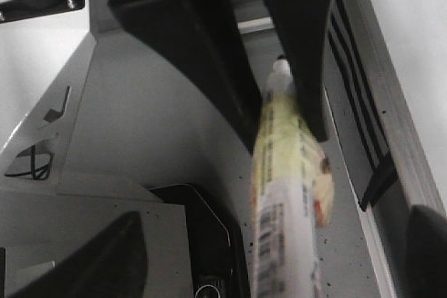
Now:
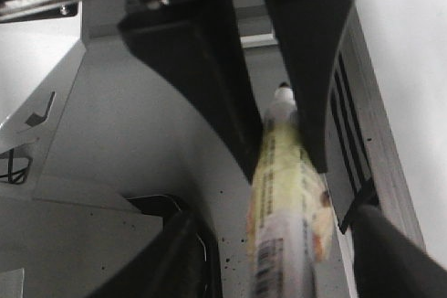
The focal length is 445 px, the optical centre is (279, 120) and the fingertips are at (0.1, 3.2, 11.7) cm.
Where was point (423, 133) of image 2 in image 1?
[438, 102]
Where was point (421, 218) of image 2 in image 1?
[440, 187]
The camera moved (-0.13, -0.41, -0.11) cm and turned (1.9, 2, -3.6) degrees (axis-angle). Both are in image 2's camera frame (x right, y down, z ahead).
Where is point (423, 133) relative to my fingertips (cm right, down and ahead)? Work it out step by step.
Match in image 1: (438, 102)
Lens distortion: small
Without the rotation = (438, 102) rotated by (-1.9, -2, 3.6) degrees = (421, 126)
Disparity in y = 126 − 133 = -7 px, too small to triangulate
Depth by eye ≈ 26.6 cm
Right of the camera = (x − centre x) × depth ÷ focal length = (423 − 279) × 26.6 ÷ 445 = 8.6 cm
Down from the camera = (y − centre y) × depth ÷ focal length = (133 − 120) × 26.6 ÷ 445 = 0.8 cm
From the fingertips = (right, down, depth) − fingertips = (8.6, 0.8, 26.6) − (0.1, 3.2, 11.7) = (8.5, -2.4, 14.9) cm
Is that point where the fingertips would close? no
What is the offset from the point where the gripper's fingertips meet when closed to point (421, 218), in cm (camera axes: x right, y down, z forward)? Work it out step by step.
Match in image 1: (440, 187)
Lens distortion: small
Without the rotation = (440, 187) rotated by (-1.9, -2, 3.6) degrees = (419, 211)
Disparity in y = 211 − 218 = -7 px, too small to triangulate
Depth by eye ≈ 25.8 cm
Right of the camera = (x − centre x) × depth ÷ focal length = (421 − 279) × 25.8 ÷ 445 = 8.2 cm
Down from the camera = (y − centre y) × depth ÷ focal length = (218 − 120) × 25.8 ÷ 445 = 5.7 cm
From the fingertips = (right, down, depth) − fingertips = (8.2, 5.7, 25.8) − (0.1, 3.2, 11.7) = (8.1, 2.5, 14.1) cm
Is that point where the fingertips would close? no
